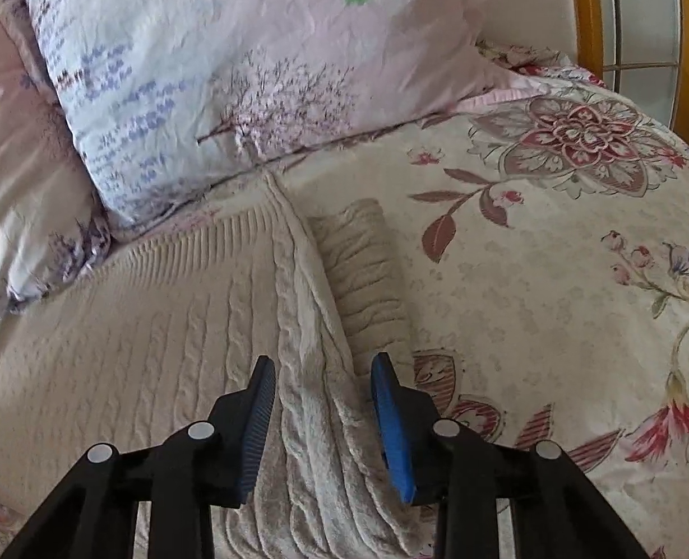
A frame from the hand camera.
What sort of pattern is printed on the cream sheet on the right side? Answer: Red and pink flowers with leaves
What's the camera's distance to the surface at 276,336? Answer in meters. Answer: I'd estimate 0.156 m.
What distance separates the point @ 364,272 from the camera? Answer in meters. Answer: Somewhere near 0.175 m.
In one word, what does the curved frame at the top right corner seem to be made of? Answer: Wood
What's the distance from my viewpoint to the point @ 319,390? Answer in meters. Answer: Approximately 0.129 m.
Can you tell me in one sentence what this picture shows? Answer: A black two-jawed gripper is held over a beige cable-knit garment lying on floral bedding, with pastel floral pillows behind it.
